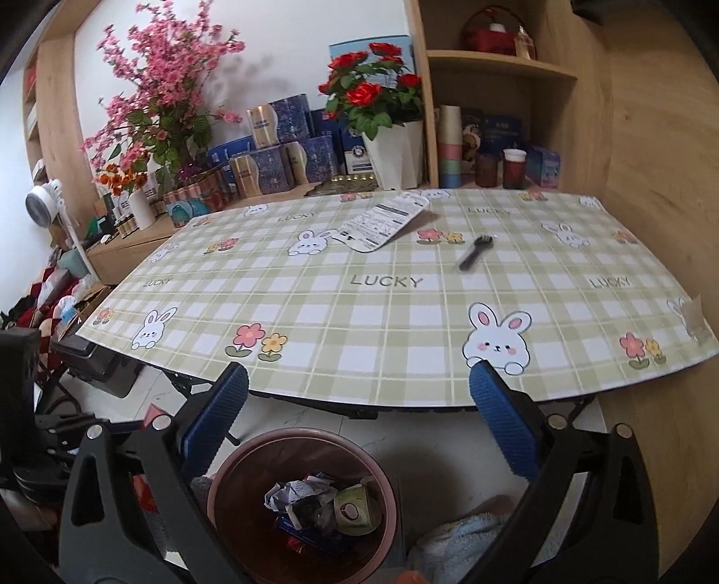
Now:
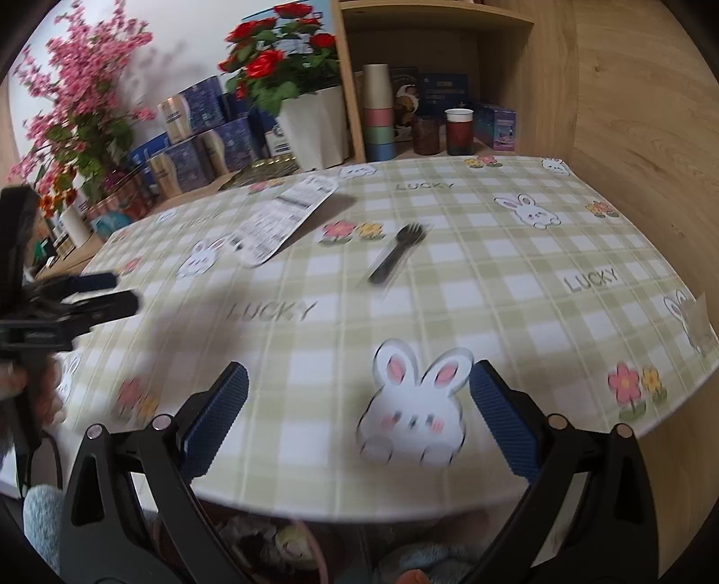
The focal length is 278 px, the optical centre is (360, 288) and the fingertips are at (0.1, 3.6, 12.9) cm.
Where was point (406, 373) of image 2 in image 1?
[490, 321]
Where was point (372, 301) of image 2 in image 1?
[462, 280]
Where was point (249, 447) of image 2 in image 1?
[381, 364]
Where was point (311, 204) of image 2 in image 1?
[409, 213]
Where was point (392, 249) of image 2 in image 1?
[472, 250]
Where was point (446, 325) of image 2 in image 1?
[512, 297]
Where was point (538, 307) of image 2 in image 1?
[571, 294]
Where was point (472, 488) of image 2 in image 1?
[538, 389]
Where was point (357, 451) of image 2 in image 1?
[464, 362]
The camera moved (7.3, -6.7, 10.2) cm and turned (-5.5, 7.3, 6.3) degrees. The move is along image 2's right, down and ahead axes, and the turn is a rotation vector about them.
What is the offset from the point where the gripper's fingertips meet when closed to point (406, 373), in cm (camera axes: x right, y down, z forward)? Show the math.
Same point in image 1: (490, 321)
Lens distortion: small
With the camera's turn undone = (490, 321) rotated by (5.5, -7.3, -6.3) degrees = (450, 281)
Parallax in y = 281 - 373 = -92 px
Pixels from centre = 281 - 288 = -7 px
Depth = (focal length × move down - pixels from centre × move ahead) / parallax = (278 × (-6.7) - (-7) × 10.2) / (-92) = (-1862.6 - (-71.4)) / (-92) = -1791.2 / (-92) = 19.5 cm
Right of the camera ≈ 3.4 cm
Down from the camera ≈ 6.3 cm
Offset = (right, down, depth) - fingertips = (3.4, 6.3, 19.5) - (0.1, 3.6, 12.9) = (3.3, 2.7, 6.6) cm
Between the fingers? no
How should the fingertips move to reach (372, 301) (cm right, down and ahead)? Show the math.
Same point in image 1: (462, 280)
Lens distortion: small
With the camera's turn undone = (462, 280) rotated by (5.5, -7.3, -6.3) degrees = (421, 245)
Parallax in y = 245 - 301 = -56 px
Pixels from centre = 245 - 288 = -43 px
Depth = (focal length × move down - pixels from centre × move ahead) / parallax = (278 × (-6.7) - (-43) × 10.2) / (-56) = (-1862.6 - (-438.6)) / (-56) = -1424 / (-56) = 25.4 cm
Right of the camera = (x - centre x) × depth / focal length = (372 - 360) × 25.4 / 278 = 1.1 cm
Down from the camera = (y - centre y) × depth / focal length = (301 - 288) × 25.4 / 278 = 1.2 cm
Offset = (right, down, depth) - fingertips = (1.1, 1.2, 25.4) - (0.1, 3.6, 12.9) = (1.0, -2.4, 12.5) cm
Between the fingers? no
